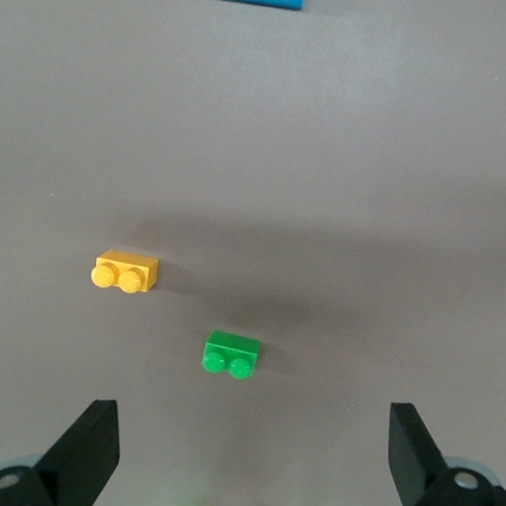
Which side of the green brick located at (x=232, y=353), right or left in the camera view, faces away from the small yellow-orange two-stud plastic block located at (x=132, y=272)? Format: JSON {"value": "right"}
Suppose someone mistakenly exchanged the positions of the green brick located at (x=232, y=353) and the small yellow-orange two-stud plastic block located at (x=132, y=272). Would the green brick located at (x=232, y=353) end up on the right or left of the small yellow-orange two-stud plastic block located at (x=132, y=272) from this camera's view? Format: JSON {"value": "left"}
